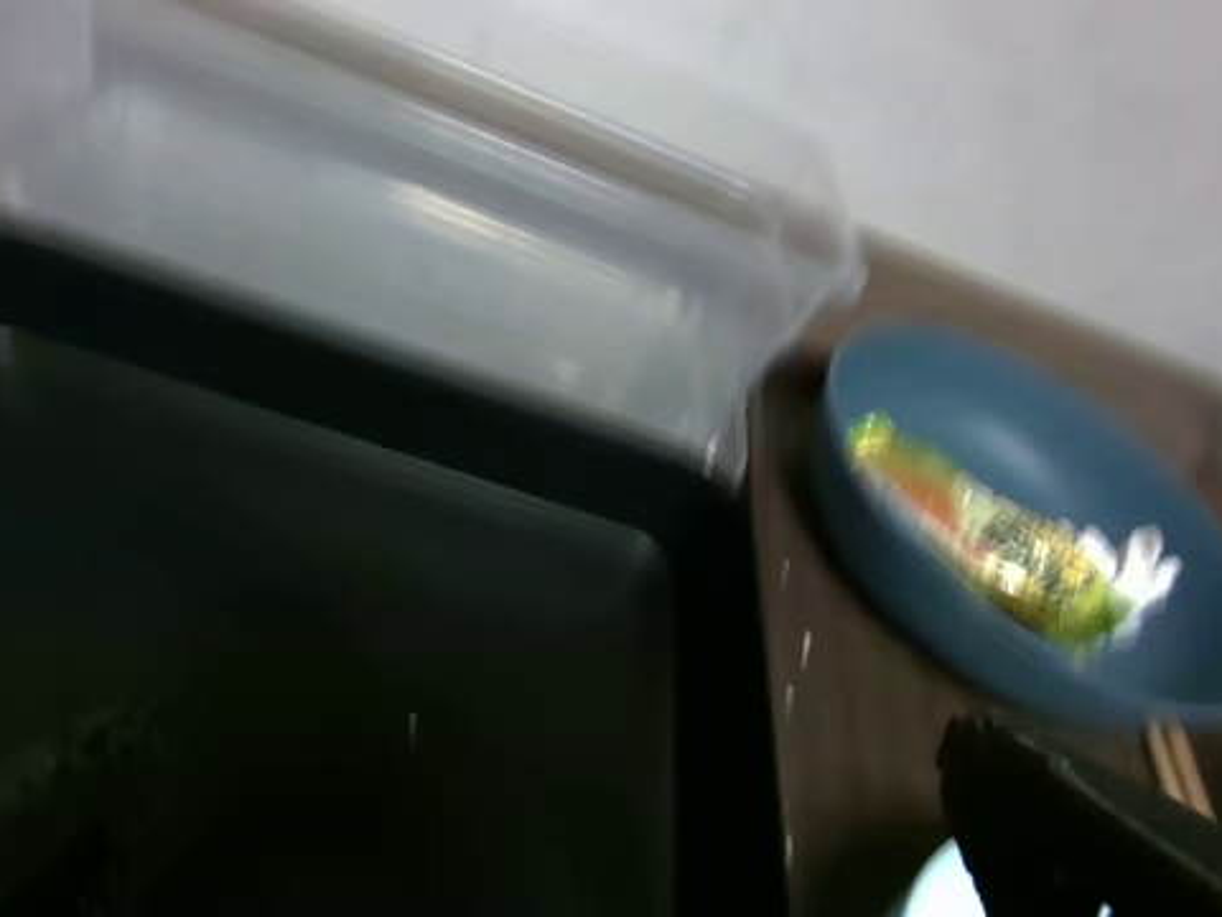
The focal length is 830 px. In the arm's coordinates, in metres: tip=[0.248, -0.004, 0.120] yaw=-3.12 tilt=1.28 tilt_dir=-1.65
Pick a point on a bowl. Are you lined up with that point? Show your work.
Bowl: pixel (961, 393)
Spot straight below the gripper: below the image
Gap right in the image: about 0.249 m
Gap up in the image: about 0.275 m
Image right, in the arm's axes = (cos(yaw), sin(yaw)) = (cos(-3.12), sin(-3.12)) = (-1.000, -0.022)
Image up, in the arm's axes = (-sin(yaw), cos(yaw)) = (0.022, -1.000)
Move = gap right * image right + gap up * image up = 0.249 * (-1.000, -0.022) + 0.275 * (0.022, -1.000) = (-0.243, -0.280) m
New position = tip + move = (0.248, -0.004) + (-0.243, -0.280) = (0.005, -0.284) m
Length of the move = sqrt((-0.243)^2 + (-0.280)^2) = 0.371 m
Lined up (within 0.02 m)? 0.371 >= 0.02, so no
